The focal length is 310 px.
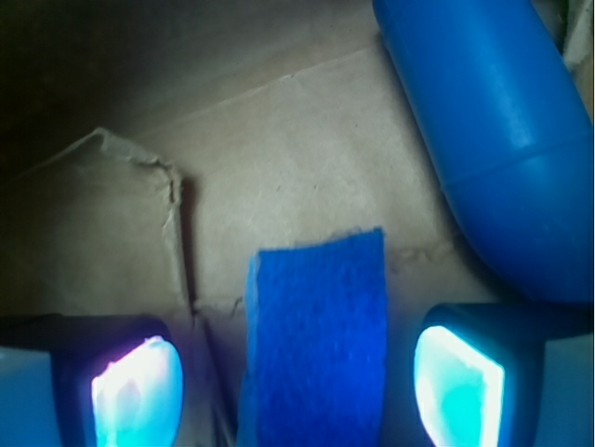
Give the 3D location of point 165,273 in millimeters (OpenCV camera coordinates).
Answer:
(-34, 13, 88)

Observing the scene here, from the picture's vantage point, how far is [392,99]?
8.7cm

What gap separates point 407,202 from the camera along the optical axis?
0.274 ft

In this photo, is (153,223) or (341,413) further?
(153,223)

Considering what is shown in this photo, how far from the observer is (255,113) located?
92mm

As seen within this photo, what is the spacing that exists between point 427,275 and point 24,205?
12.7 cm

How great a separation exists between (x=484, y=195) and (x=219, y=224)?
0.218ft

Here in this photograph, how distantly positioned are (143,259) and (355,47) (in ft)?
0.291

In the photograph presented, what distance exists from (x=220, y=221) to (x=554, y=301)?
8.2cm

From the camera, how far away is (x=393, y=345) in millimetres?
81

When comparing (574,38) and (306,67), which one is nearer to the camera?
(574,38)

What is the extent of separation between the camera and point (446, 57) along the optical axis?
61mm

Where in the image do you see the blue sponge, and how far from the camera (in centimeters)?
(314, 340), 6.1 centimeters

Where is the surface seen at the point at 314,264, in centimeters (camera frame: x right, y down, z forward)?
(0.7, 0.8, 6.3)

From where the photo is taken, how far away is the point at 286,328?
61 mm

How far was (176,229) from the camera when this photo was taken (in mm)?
87

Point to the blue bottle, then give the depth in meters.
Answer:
[507, 139], 0.056 meters

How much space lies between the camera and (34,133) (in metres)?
0.094

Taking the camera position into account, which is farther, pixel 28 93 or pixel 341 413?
pixel 28 93
